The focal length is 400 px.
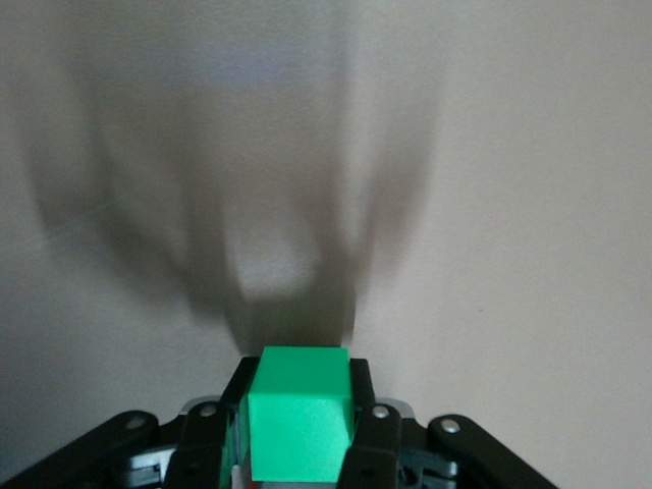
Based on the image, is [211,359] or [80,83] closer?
[80,83]

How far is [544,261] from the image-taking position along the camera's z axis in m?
0.17

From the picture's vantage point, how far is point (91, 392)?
173 mm

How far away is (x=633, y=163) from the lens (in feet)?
0.51

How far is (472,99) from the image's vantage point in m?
0.14

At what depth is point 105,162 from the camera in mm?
137

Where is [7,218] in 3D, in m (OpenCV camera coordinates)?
(-0.115, -0.011, 0.140)

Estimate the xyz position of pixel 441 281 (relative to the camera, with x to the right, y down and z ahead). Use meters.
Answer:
(0.048, 0.014, 0.169)

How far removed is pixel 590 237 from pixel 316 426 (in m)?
0.14

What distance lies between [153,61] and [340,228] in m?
0.09

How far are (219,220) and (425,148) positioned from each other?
0.08m

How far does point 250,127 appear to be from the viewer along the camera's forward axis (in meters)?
0.14

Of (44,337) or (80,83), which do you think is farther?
(44,337)

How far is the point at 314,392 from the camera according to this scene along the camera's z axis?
132 millimetres

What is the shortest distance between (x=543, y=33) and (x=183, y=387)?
0.654 ft

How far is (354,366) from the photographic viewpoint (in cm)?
15.1
